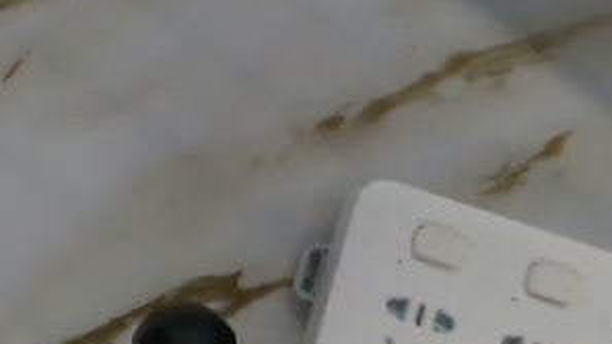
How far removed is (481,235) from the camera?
1.116ft

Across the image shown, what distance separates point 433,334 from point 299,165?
0.080 meters

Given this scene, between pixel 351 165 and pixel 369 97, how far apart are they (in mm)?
28

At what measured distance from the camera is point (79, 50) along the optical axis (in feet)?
1.151

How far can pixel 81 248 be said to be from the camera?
1.115 feet

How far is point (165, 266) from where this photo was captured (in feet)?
1.132

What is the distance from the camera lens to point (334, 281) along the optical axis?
1.078 feet

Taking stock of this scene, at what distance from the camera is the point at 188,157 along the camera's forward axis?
353mm

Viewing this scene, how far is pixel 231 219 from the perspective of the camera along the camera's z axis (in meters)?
0.353

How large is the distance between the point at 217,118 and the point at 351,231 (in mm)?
70

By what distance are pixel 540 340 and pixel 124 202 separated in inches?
6.15

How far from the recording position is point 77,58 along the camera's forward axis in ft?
1.149

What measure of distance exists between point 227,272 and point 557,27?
0.550 ft

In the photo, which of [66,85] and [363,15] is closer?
[66,85]

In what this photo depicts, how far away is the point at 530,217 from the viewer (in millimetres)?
375

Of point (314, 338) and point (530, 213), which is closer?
point (314, 338)

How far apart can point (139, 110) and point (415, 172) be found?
0.361ft

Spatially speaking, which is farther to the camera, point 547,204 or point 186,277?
point 547,204

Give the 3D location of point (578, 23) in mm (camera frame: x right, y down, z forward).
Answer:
(110, -61, 392)

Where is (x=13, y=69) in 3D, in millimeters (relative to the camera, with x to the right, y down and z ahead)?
(-111, -39, 345)

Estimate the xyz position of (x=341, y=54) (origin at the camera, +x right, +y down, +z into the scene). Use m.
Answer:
(0.014, -0.047, 0.371)
